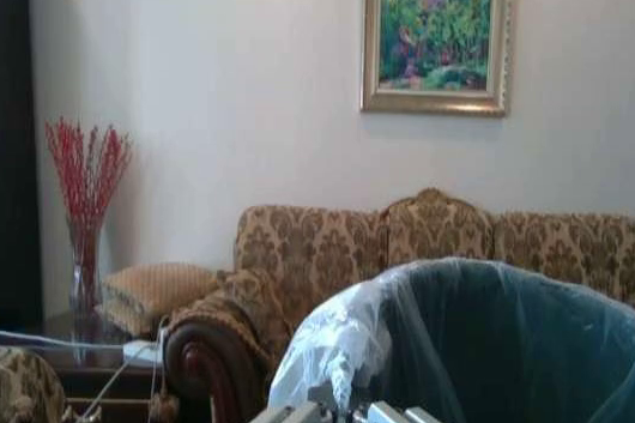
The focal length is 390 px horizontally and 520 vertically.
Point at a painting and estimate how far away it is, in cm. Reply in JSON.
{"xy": [436, 36], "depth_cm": 214.2}
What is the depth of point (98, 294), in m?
2.05
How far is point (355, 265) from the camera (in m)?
1.90
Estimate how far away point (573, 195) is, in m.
2.20
